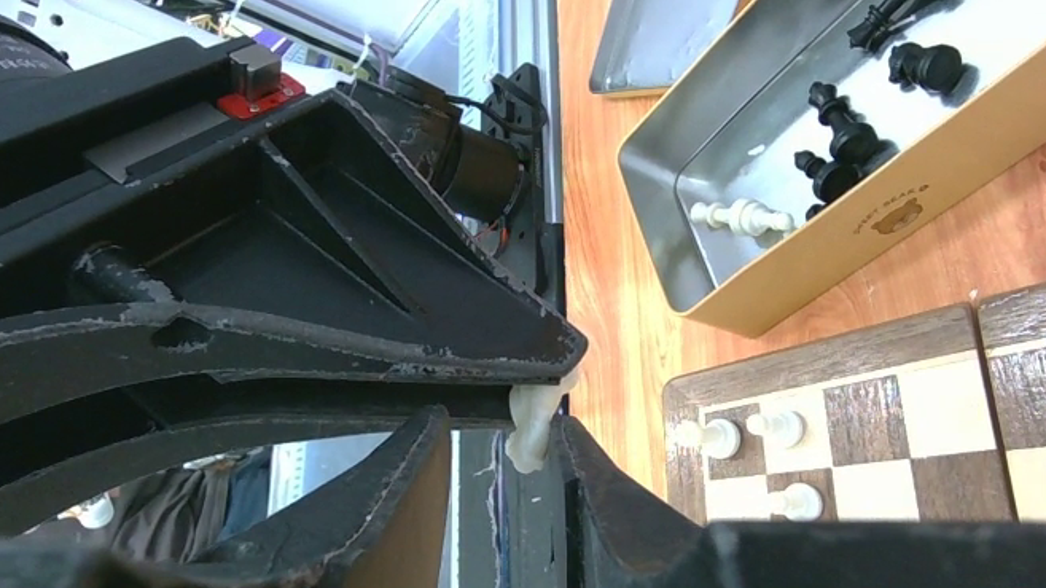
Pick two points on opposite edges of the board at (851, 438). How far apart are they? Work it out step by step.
Physical span ≈ 13.9 cm
Endpoints: (668, 476), (989, 411)
Span in pixels = √((989 − 668)² + (476 − 411)²) = 328 px
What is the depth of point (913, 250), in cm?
27.9
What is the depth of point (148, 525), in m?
1.07
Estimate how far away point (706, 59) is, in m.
0.33
